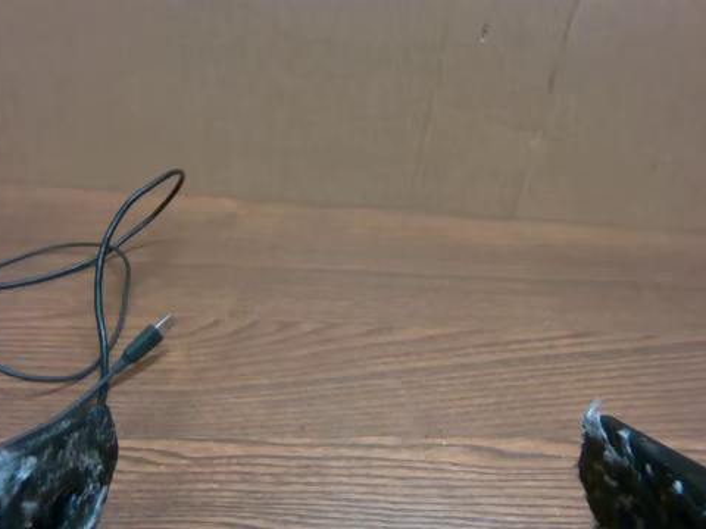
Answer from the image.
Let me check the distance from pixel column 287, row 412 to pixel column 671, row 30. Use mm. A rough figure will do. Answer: 614
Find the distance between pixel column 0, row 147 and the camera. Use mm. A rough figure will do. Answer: 553
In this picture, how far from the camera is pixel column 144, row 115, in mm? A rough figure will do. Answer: 551
